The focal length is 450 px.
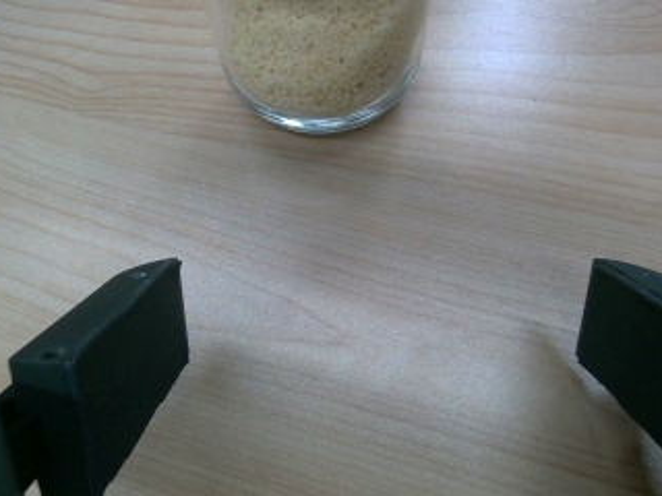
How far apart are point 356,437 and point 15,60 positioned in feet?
0.563

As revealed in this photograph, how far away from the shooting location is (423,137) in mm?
136

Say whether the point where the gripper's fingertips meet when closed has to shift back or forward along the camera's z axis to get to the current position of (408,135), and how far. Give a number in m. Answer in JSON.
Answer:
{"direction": "forward", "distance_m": 0.024}

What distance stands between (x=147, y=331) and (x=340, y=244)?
5.7 centimetres

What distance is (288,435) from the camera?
97 mm

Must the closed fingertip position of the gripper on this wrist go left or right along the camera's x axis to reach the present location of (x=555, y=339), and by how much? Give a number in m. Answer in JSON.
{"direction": "right", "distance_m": 0.040}

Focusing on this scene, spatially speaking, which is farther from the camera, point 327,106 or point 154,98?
point 154,98

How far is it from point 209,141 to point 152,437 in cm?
8.4

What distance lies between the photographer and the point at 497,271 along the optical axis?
0.113 m

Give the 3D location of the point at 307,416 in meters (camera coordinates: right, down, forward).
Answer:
(-0.005, 0.037, 0.099)

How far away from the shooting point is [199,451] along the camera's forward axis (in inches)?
3.79

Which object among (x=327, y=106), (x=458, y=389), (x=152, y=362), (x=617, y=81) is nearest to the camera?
(x=152, y=362)

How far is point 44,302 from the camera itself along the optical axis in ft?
0.377

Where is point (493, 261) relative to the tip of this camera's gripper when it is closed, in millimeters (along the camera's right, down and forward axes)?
(29, -3, 2)

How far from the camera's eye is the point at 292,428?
0.320ft

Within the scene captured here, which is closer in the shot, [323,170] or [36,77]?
[323,170]

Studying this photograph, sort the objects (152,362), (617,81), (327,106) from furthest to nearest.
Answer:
1. (617,81)
2. (327,106)
3. (152,362)

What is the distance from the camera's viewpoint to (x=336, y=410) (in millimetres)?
99

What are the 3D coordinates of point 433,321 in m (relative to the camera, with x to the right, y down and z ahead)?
(0.025, 0.018, 0.108)

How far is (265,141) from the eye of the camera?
5.42 inches

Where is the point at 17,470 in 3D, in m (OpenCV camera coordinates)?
(-0.038, 0.027, 0.055)

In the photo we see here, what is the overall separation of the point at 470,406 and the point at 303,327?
1.65 inches

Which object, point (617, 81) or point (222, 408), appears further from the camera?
point (617, 81)

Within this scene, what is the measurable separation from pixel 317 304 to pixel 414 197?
1.62 inches

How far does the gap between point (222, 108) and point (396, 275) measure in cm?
8.0

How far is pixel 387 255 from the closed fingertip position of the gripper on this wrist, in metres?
0.007

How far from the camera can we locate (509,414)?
0.096 meters
